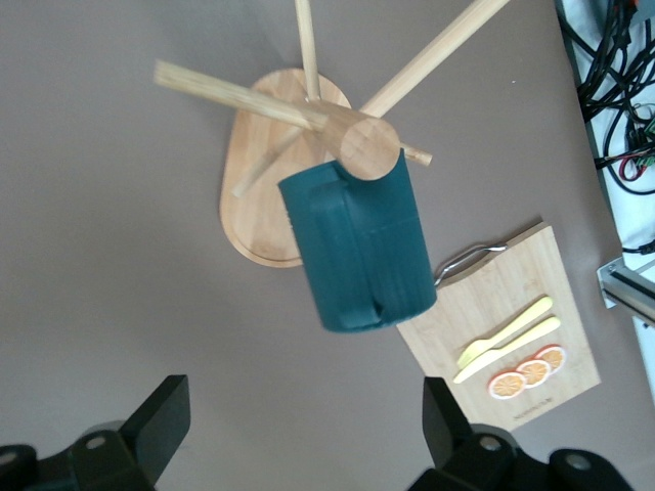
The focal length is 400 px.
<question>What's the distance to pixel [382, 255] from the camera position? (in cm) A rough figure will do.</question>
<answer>21 cm</answer>
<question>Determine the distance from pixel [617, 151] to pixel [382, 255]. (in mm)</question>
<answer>477 mm</answer>
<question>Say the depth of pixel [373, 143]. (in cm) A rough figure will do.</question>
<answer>16 cm</answer>
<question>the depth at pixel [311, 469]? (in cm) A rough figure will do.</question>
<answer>63 cm</answer>
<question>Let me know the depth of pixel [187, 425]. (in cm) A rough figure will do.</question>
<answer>15 cm</answer>
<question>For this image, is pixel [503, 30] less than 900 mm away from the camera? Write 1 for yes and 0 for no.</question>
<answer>1</answer>
